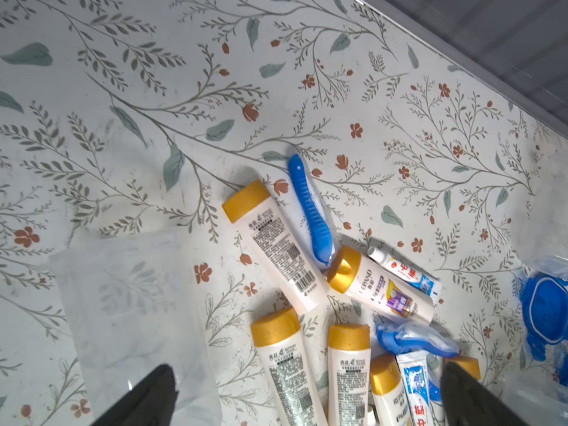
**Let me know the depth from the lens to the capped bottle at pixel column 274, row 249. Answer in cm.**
Somewhere near 23.9 cm.

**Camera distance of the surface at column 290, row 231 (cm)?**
Approximately 24.8 cm.

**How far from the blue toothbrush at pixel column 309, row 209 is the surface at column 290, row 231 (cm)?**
Approximately 3.4 cm.

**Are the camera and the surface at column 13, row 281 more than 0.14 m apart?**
yes

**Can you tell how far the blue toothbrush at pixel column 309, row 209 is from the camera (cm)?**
About 26.7 cm from the camera.

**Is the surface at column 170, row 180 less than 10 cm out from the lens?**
no

